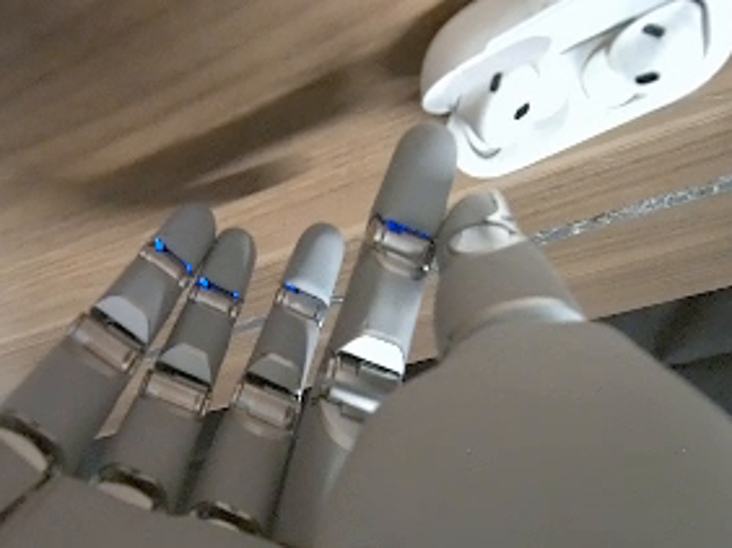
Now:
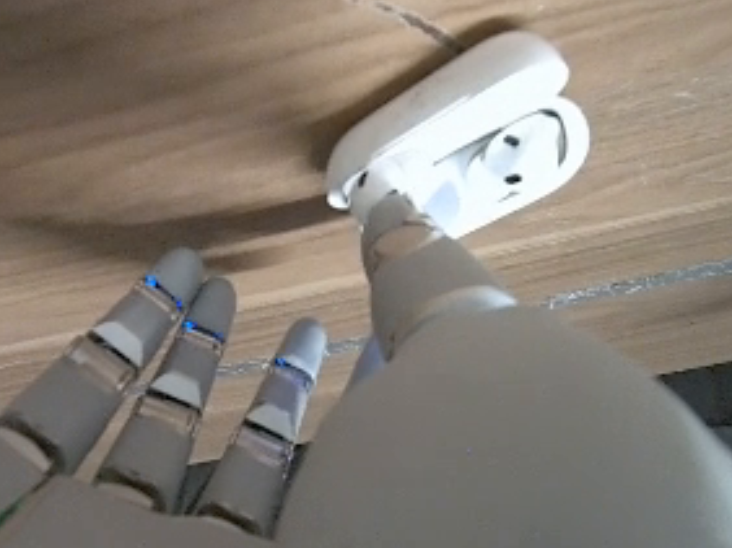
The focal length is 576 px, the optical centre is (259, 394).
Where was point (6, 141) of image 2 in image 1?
[83, 129]
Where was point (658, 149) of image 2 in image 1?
out of view
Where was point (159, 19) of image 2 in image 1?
out of view
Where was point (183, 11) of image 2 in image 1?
out of view
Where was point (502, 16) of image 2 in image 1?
out of view
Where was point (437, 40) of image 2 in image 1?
out of view
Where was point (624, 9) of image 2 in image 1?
out of view
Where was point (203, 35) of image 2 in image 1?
out of view
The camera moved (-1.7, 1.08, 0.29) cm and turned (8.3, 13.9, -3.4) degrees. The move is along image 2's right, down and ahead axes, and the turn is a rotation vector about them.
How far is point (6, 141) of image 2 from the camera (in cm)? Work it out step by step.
Match in image 1: (83, 129)
Lens distortion: small, but non-square pixels can throw off triangulation
Depth by eye ≈ 14.1 cm
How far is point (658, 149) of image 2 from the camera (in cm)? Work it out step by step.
Match in image 1: out of view, so can't triangulate
Depth by eye ≈ 18.9 cm
